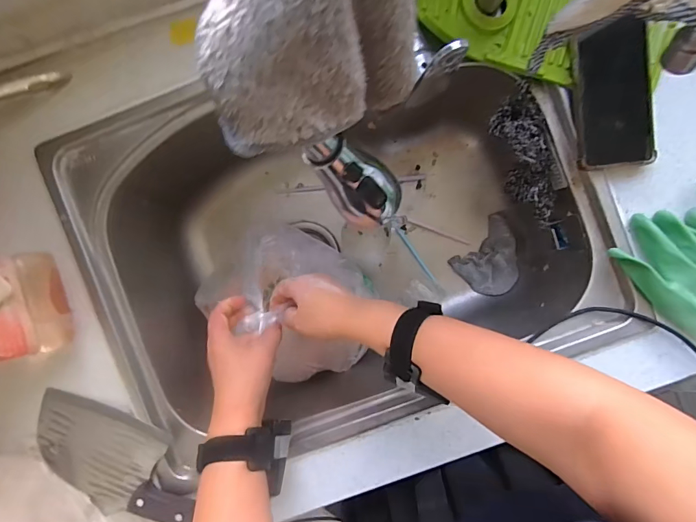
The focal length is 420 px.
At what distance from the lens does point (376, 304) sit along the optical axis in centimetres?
38.3

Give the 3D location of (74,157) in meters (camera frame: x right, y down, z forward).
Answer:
(-0.310, -0.118, 0.470)

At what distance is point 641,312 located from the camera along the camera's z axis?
1.470ft

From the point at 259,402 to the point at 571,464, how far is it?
0.857 feet

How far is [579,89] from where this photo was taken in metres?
0.426

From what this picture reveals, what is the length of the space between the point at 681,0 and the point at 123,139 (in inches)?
19.66

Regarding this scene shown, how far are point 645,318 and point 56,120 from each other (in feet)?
2.293

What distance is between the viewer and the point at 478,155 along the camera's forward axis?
621mm

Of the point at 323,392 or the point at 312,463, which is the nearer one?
the point at 312,463

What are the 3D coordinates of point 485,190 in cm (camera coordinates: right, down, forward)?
(21.0, -10.7, 63.2)

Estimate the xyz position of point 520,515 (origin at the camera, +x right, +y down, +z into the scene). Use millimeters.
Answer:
(143, 212, 344)

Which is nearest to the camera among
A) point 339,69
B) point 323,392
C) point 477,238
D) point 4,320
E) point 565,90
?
point 339,69

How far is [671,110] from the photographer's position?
44.2 cm

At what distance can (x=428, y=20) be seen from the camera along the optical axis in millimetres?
409

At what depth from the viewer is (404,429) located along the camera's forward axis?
0.468 m

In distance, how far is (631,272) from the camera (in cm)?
44.5

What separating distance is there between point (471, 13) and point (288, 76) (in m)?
0.361

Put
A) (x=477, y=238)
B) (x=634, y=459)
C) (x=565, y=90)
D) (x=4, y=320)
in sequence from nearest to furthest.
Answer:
1. (x=634, y=459)
2. (x=4, y=320)
3. (x=565, y=90)
4. (x=477, y=238)

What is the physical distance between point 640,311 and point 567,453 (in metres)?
0.268

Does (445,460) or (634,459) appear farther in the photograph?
(445,460)

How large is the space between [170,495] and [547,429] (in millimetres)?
412

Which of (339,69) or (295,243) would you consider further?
(295,243)

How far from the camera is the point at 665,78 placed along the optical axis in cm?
43.2
